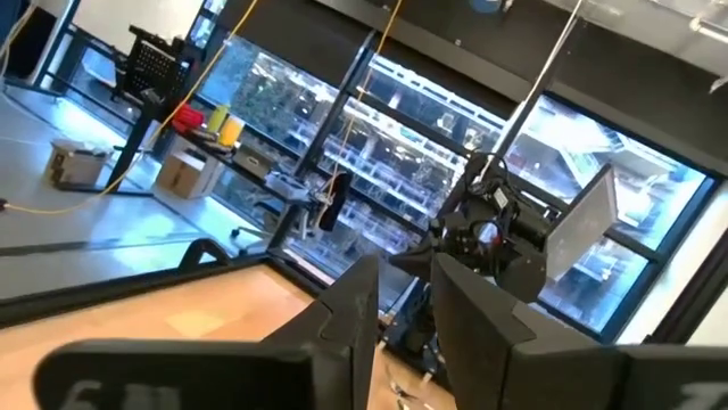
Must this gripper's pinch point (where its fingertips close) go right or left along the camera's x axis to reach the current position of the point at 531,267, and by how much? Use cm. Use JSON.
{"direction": "right", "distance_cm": 25.8}

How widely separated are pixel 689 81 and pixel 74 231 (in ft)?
14.058

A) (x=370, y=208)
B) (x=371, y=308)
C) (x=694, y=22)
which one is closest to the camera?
(x=371, y=308)

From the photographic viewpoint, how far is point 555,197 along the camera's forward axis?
9.903 ft

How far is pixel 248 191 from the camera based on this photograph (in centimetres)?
371.7

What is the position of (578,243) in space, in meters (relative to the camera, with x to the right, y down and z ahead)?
(0.768, 0.125, 1.331)

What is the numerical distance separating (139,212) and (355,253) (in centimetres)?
184.0

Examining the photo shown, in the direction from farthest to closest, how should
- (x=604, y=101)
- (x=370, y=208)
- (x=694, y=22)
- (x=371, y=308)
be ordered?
1. (x=370, y=208)
2. (x=604, y=101)
3. (x=694, y=22)
4. (x=371, y=308)

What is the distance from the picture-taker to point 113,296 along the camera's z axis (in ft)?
1.576

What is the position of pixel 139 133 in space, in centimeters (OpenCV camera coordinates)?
(-165.4, -54.3, 264.9)

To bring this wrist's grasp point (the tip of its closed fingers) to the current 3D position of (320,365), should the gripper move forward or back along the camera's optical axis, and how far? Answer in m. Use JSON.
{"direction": "back", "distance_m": 0.070}

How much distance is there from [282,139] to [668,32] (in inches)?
121.65

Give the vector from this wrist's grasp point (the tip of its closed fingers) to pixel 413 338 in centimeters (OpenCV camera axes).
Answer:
(8.2, 24.0, 62.3)

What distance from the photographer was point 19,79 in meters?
3.291

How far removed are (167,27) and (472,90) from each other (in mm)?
2701

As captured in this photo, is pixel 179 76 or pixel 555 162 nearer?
pixel 179 76

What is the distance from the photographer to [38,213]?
2.167 m

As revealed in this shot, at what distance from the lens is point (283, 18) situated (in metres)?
3.505

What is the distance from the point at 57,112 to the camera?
11.147ft

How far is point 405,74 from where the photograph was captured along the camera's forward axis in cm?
330.0

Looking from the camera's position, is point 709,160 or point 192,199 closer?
point 709,160

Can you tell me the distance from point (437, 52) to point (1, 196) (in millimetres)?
3124

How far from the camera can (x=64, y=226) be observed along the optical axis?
2.198 meters

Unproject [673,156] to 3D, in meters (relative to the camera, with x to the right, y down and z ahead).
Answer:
(2.311, -0.392, 2.743)

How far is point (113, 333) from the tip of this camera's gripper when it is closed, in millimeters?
471

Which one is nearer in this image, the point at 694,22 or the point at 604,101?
the point at 694,22

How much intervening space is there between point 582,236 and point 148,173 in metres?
3.909
